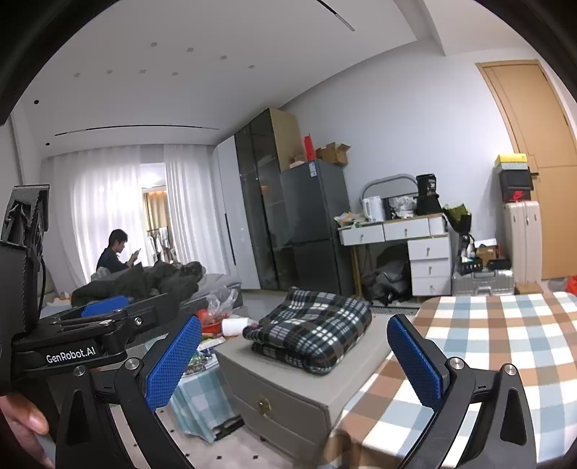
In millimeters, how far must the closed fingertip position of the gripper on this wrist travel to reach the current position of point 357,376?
301

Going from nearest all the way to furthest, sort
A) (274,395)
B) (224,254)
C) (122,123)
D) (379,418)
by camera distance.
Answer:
(379,418) < (274,395) < (122,123) < (224,254)

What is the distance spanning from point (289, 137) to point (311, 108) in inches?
17.29

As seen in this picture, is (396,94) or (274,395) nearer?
(274,395)

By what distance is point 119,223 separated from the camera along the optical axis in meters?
1.960

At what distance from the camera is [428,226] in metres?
1.357

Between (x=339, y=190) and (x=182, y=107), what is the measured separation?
5.946ft

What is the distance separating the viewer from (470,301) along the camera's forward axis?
0.552m

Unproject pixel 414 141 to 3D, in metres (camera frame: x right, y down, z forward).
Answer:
(1.032, -0.933, 1.585)

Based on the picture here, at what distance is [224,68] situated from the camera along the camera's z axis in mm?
1361

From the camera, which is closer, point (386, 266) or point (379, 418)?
point (379, 418)

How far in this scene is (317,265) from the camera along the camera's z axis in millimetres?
1998

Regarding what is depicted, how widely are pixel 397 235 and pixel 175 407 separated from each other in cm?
161.3

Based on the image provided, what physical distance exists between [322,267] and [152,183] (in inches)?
89.54

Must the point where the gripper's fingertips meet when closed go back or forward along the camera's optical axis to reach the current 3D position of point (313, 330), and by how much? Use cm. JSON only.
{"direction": "forward", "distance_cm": 25.5}

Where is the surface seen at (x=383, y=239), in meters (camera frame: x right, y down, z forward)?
(0.658, -0.073, 1.572)

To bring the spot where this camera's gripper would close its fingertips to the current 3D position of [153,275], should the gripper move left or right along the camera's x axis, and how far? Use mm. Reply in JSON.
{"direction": "left", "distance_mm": 1036}

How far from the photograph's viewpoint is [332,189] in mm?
1922

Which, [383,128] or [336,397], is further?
[383,128]

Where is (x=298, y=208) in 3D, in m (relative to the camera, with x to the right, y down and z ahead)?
(0.037, -0.368, 2.007)

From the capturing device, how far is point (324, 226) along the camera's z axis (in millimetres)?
1868

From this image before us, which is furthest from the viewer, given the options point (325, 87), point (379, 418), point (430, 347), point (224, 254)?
point (224, 254)

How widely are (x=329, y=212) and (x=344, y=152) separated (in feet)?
2.284

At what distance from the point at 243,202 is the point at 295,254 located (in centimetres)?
96.7

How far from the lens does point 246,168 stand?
2.465 m

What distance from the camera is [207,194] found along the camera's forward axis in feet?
9.282

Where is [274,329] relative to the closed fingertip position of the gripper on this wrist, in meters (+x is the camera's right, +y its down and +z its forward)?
(-0.040, 0.116, 0.283)
